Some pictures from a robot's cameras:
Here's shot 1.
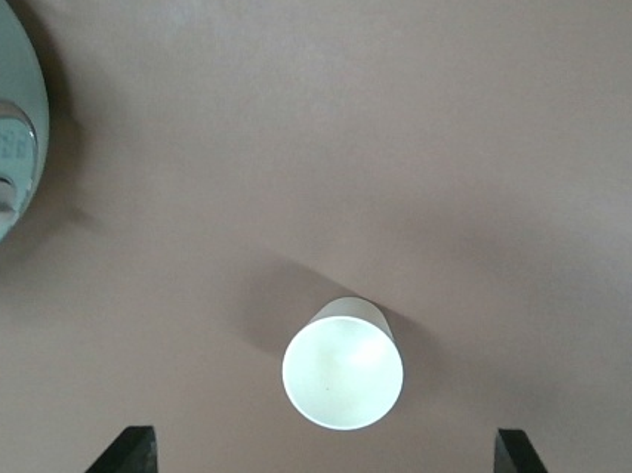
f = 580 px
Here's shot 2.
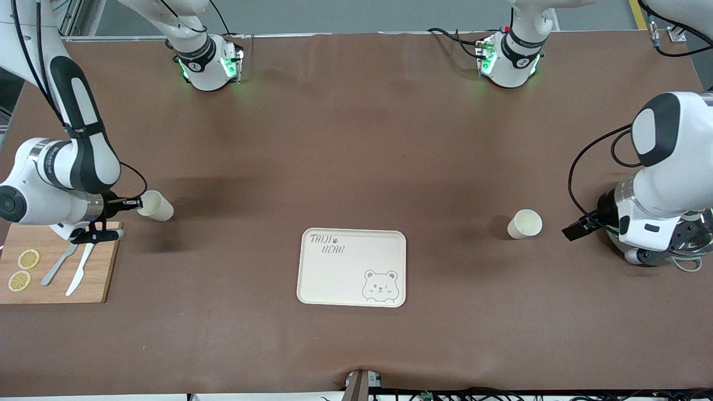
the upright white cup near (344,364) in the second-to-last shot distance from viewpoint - 14.6 inches
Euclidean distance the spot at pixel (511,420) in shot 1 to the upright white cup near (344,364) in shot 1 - 6.4 inches
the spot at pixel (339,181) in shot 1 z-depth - 16.7 inches
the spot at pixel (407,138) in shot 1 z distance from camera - 16.2 inches
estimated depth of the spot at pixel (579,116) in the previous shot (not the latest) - 15.5 inches
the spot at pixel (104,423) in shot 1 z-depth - 19.0 inches
